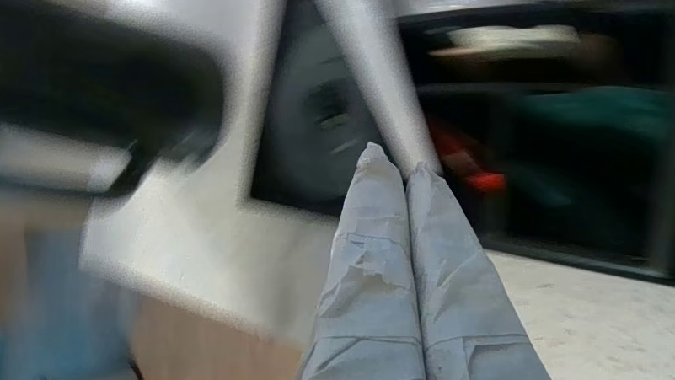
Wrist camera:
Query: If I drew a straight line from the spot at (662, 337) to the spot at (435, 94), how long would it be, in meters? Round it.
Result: 0.17
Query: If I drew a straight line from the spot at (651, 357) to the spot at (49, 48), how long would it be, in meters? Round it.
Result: 0.44
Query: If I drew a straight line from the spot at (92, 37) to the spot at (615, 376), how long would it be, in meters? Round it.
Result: 0.43
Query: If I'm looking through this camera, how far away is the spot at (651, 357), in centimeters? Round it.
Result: 26
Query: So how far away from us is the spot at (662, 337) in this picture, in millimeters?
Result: 256
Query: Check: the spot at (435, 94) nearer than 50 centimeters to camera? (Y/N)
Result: Y
